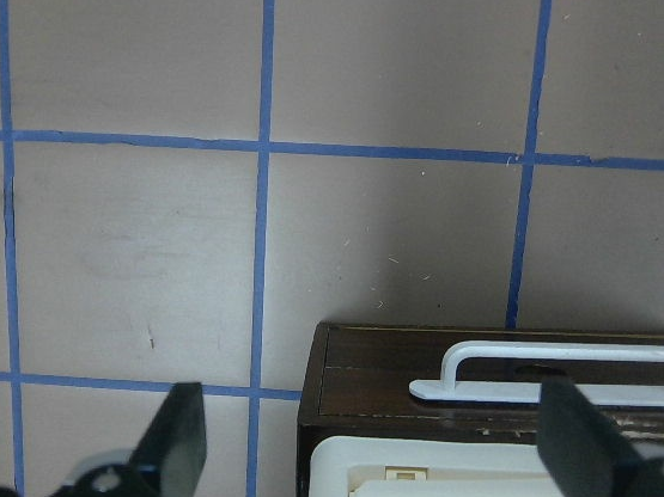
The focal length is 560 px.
Between the spot at (160, 459) and the spot at (378, 75), which is nearer the lens?
The spot at (160, 459) is the nearer one.

how far between the spot at (661, 409) and the spot at (160, 459)
roughly 34.4 centimetres

The spot at (609, 472) — depth?
About 10.6 centimetres.

What's the z-distance of the spot at (351, 422) from the camera?
Its depth is about 32.6 centimetres.

closer one? the spot at (661, 409) / the spot at (425, 148)
The spot at (661, 409) is nearer the lens.

